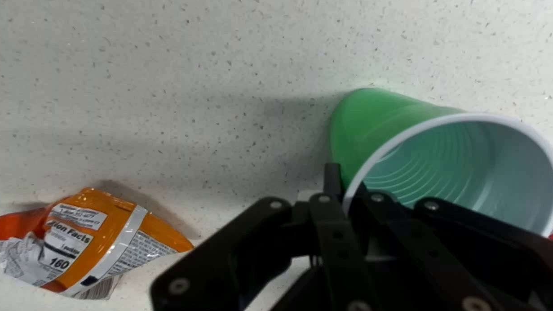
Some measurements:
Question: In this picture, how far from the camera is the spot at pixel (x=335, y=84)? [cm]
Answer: Close to 23.3 cm.

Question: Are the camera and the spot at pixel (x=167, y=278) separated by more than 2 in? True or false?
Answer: true

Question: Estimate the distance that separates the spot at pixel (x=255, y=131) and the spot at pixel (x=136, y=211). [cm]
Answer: 10.6 cm or so.

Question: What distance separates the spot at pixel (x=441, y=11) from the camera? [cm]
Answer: It's roughly 21.5 cm from the lens.

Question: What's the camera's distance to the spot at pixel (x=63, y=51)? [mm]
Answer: Depth: 226 mm.

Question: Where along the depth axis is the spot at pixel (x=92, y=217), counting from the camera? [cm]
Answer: Close to 22.8 cm.

